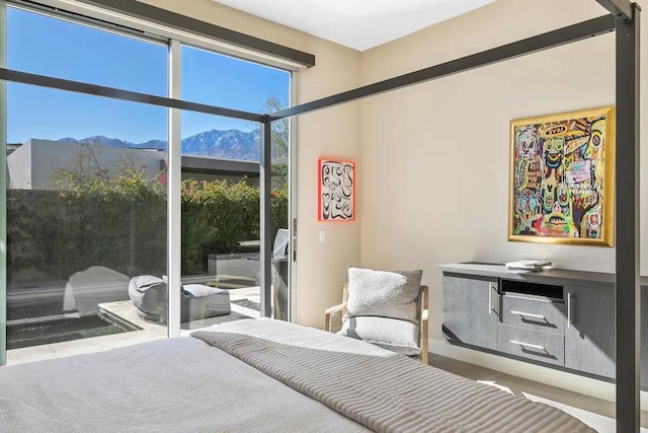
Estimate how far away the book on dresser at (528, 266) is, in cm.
337.5
